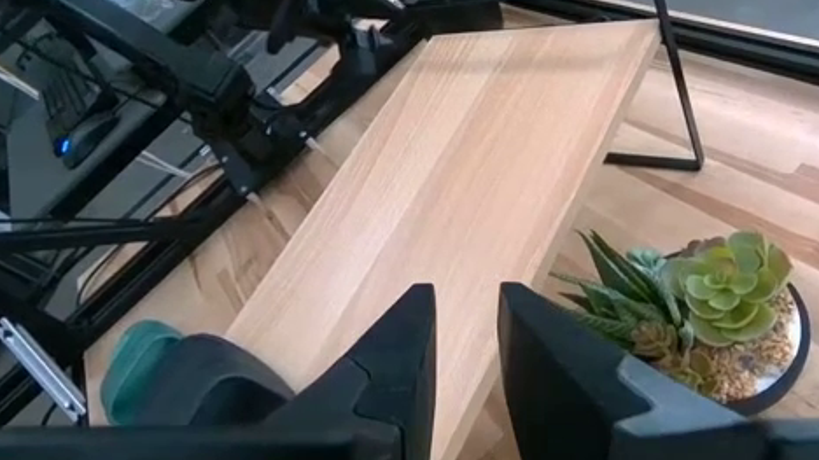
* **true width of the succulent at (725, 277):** 6.0 cm.
